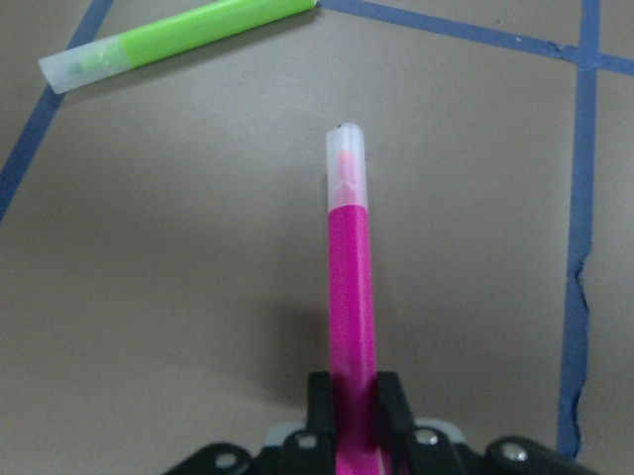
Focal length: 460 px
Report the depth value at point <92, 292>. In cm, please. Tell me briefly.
The camera is separated from point <92, 292> by 18.1 cm.

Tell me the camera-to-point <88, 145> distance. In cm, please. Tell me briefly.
Point <88, 145> has a depth from the camera of 20.3 cm.

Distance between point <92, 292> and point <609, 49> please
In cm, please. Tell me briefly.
Point <92, 292> and point <609, 49> sit about 26.7 cm from each other.

